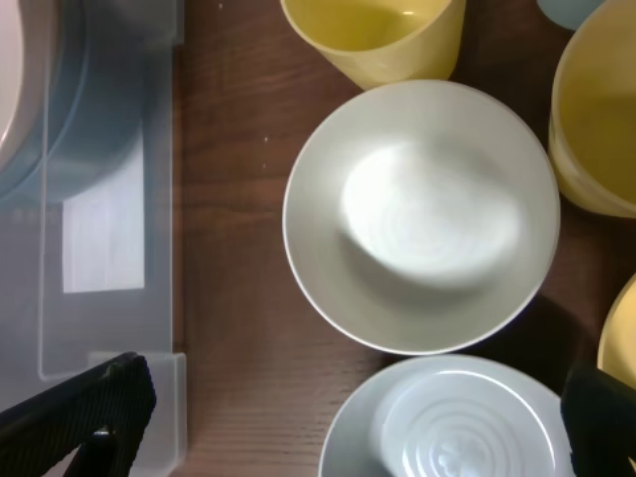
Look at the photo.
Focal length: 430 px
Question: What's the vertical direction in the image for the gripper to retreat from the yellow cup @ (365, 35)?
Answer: down

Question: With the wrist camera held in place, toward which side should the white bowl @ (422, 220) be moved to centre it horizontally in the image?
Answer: left

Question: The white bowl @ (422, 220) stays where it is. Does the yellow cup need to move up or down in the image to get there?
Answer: down

